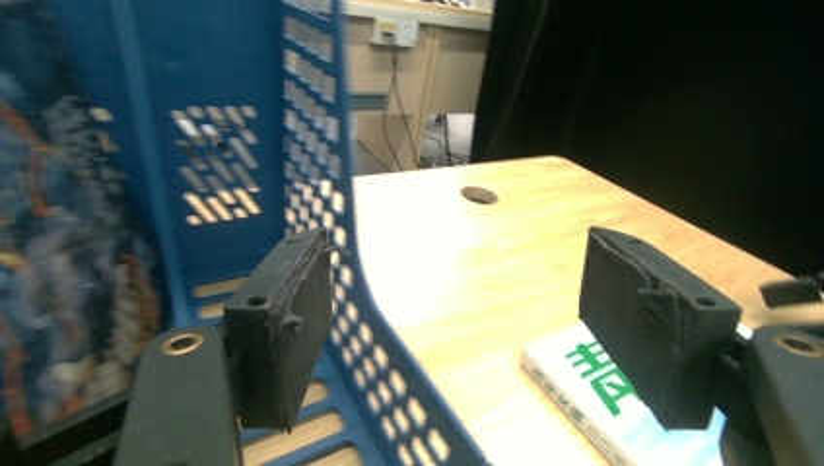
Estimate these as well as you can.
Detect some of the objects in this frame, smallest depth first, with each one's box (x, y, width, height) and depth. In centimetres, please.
- blue plastic basket: [51, 0, 433, 464], 27.9 cm
- black curtain: [472, 0, 352, 274], 119.9 cm
- white power outlet: [371, 17, 47, 30], 148.0 cm

